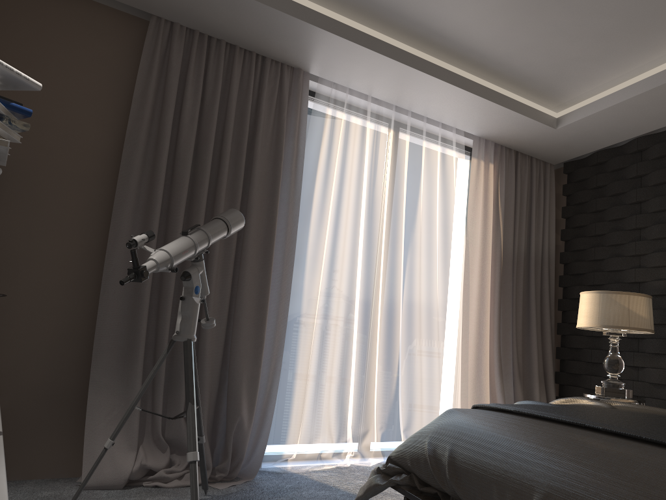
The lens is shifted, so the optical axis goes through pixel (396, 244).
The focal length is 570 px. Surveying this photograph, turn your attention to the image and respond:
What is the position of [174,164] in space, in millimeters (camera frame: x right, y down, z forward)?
(-1239, -447, 3205)

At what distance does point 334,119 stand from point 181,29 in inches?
42.2

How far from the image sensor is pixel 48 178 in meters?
2.93

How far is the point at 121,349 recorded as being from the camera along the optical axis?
294cm

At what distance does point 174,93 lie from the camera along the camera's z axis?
3.21 m

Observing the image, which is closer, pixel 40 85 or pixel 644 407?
pixel 40 85

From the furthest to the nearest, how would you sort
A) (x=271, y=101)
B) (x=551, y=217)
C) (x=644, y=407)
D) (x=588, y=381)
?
(x=551, y=217) > (x=588, y=381) > (x=271, y=101) > (x=644, y=407)

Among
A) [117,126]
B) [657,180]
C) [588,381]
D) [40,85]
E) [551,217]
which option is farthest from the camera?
[551,217]

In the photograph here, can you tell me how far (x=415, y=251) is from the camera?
417 centimetres

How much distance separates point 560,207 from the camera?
510cm

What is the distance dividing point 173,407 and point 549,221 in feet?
11.1

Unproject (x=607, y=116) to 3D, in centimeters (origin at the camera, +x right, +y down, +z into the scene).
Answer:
(149, -90, 401)

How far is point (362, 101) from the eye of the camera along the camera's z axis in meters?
4.04

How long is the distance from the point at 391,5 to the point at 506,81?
44.7 inches

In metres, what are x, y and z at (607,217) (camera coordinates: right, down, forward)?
(1.66, -0.21, 4.49)

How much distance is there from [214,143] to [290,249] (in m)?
0.77

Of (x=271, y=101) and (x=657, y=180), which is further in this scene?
(x=657, y=180)

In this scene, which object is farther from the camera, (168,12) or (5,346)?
(168,12)

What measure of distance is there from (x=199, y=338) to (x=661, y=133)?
345 centimetres

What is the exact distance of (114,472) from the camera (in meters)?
2.74

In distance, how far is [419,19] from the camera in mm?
3350

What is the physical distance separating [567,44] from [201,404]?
116 inches

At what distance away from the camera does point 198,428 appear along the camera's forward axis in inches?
106
